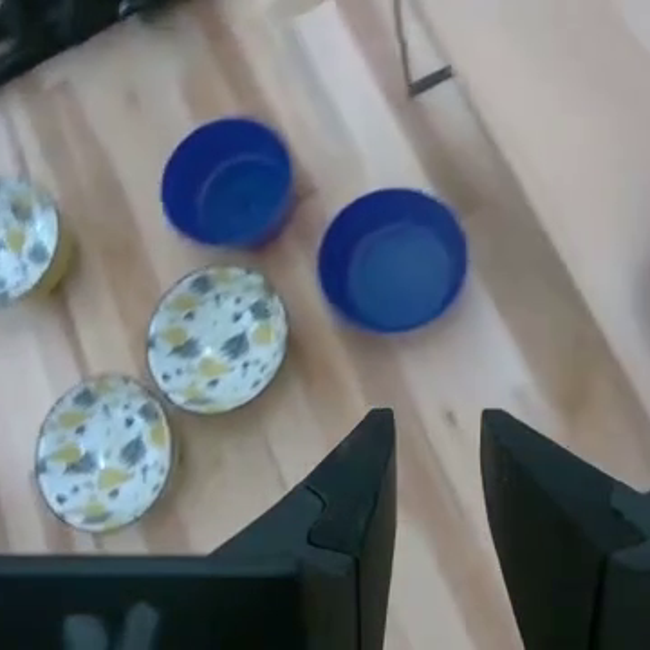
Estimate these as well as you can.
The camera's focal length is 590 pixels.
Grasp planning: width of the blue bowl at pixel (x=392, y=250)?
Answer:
121 mm
